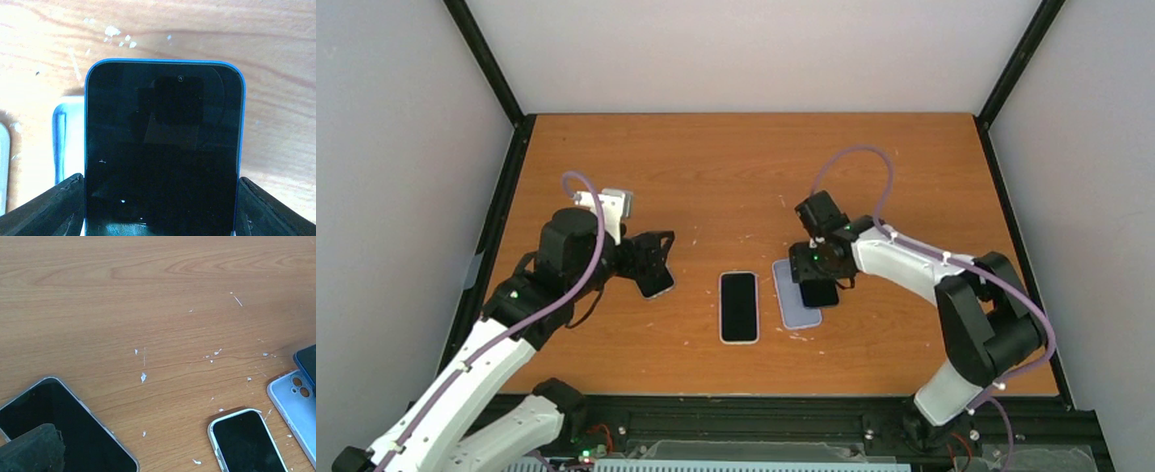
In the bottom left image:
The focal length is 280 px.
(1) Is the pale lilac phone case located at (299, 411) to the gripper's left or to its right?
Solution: right
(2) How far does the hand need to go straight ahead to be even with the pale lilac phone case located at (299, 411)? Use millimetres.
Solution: 244
